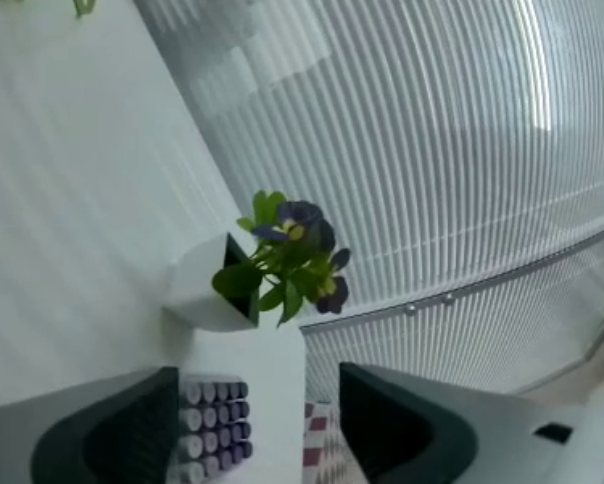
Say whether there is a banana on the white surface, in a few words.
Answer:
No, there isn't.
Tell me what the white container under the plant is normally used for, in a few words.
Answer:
Holding a plant
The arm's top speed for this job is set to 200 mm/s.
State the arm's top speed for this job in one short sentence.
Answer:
The arm's top speed is 200 mm/s.
Let me know the depth of pixel (371,179). I need it in centimetres.
Answer:
45.1 cm
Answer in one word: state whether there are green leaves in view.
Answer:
Yes
